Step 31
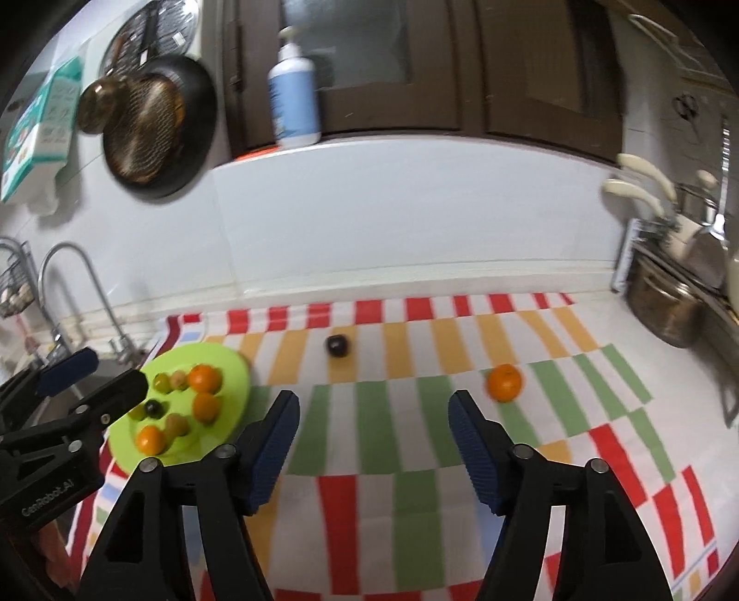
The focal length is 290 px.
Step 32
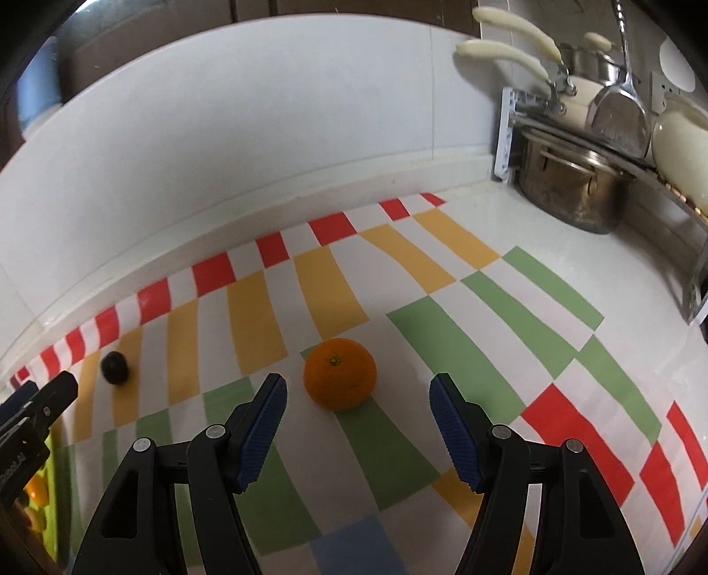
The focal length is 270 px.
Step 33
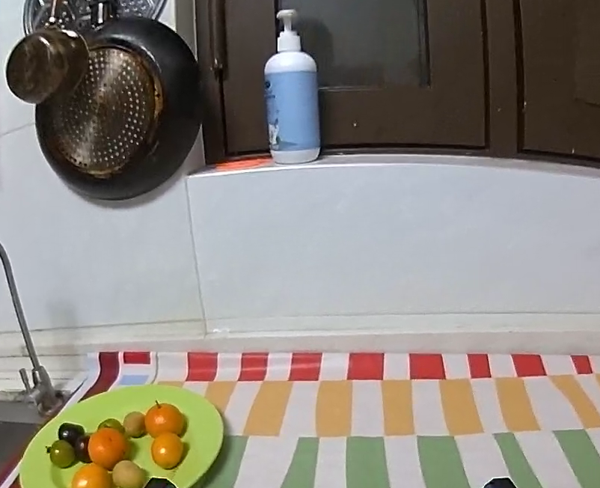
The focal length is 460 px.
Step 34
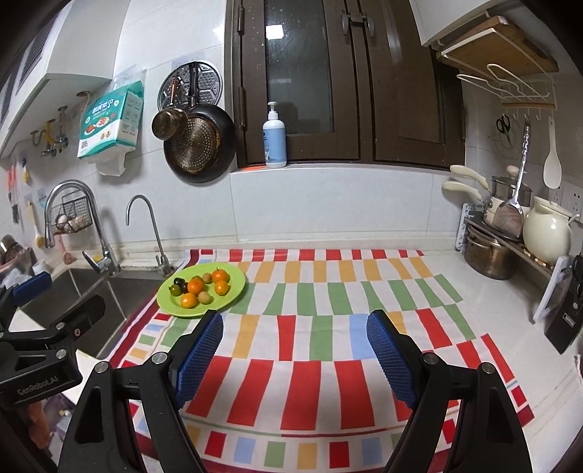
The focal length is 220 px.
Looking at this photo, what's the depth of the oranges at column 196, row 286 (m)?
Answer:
0.464
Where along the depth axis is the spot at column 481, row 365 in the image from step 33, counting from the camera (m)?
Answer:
0.524
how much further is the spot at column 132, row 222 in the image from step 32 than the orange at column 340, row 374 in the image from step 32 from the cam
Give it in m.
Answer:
0.061
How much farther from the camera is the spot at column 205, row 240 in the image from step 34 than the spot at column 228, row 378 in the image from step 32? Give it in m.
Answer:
0.496
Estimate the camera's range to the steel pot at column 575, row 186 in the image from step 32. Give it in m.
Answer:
0.249
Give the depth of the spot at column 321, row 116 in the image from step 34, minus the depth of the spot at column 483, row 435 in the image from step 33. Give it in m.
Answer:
0.171
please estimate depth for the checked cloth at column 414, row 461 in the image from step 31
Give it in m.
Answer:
0.233
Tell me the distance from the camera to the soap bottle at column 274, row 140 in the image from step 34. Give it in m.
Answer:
0.543
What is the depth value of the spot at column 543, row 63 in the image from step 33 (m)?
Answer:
0.525
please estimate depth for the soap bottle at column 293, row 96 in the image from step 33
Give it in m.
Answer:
0.515
